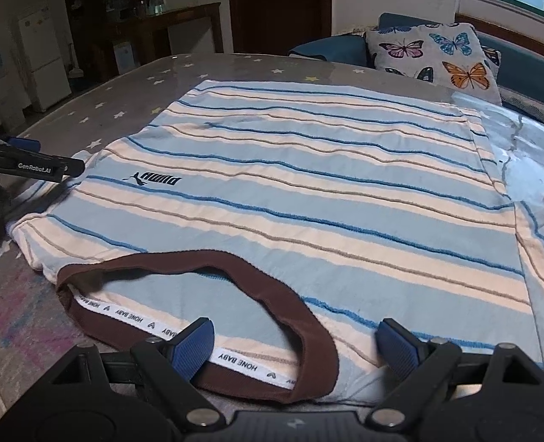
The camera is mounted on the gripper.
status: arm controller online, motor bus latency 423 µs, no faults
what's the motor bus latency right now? 423 µs
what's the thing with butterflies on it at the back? a white cushion
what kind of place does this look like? it looks like a room in a home, with a cushion on a blue seat in the background.
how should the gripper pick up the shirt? pinch a fold of the fabric firmly and lift it slowly so it doesn't snag or slip.
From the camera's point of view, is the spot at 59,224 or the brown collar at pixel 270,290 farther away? The spot at 59,224.
